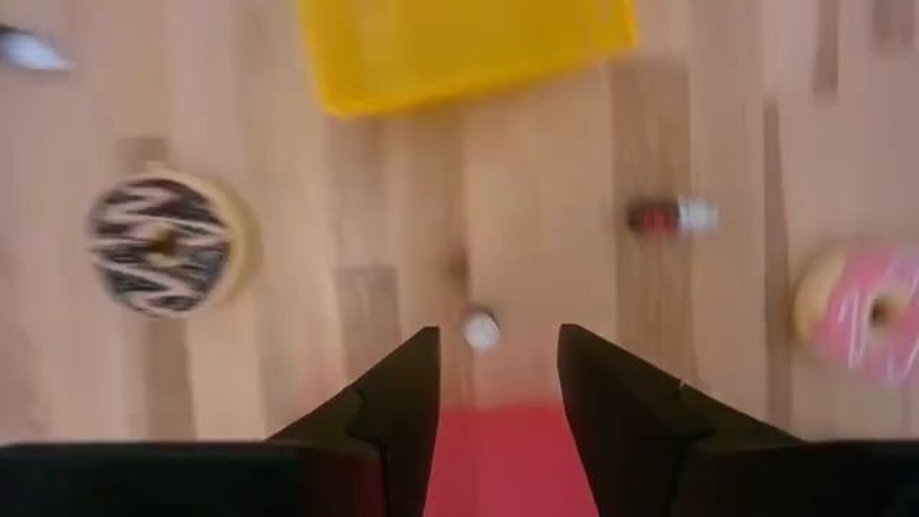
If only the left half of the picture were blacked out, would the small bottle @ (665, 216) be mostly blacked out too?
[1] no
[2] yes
[1]
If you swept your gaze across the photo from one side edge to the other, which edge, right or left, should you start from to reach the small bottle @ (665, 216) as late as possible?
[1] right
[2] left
[2]
